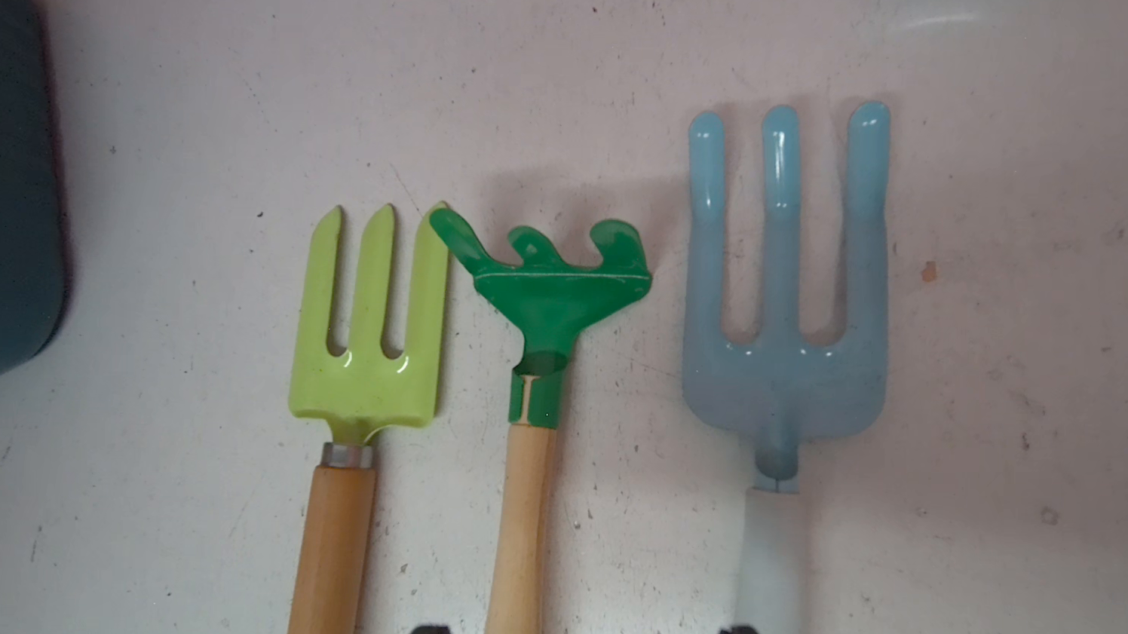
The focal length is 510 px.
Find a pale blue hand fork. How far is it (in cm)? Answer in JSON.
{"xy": [780, 390], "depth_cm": 16.8}
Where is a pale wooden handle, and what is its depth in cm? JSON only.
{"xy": [343, 487], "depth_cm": 19.5}
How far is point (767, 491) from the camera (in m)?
0.160
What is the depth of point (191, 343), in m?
0.243
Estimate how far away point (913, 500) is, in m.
0.164
